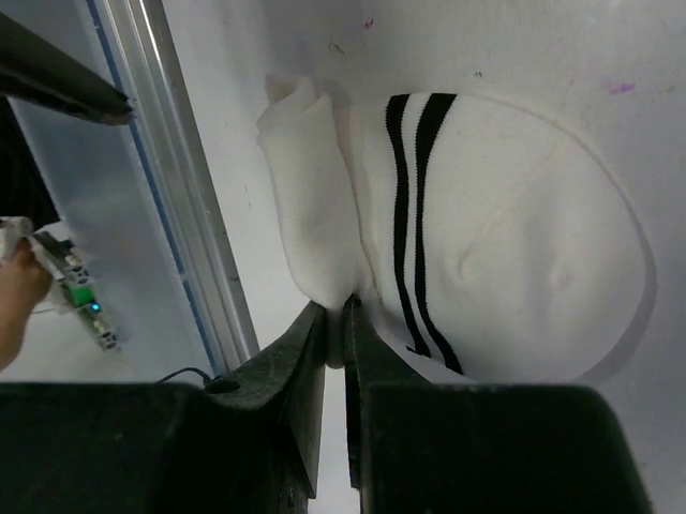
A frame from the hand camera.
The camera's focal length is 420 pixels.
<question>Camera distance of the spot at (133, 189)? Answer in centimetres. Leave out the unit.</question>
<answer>30.8</answer>
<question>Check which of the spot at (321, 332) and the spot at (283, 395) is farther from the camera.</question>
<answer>spot at (321, 332)</answer>
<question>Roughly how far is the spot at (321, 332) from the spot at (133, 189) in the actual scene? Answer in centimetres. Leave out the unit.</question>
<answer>25.0</answer>
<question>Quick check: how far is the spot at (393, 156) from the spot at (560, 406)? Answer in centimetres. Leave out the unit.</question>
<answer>9.6</answer>
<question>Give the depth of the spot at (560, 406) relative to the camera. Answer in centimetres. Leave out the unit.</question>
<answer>3.3</answer>
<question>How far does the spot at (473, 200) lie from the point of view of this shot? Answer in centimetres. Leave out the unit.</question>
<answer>10.6</answer>
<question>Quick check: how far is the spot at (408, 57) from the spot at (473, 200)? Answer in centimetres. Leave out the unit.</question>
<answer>4.1</answer>
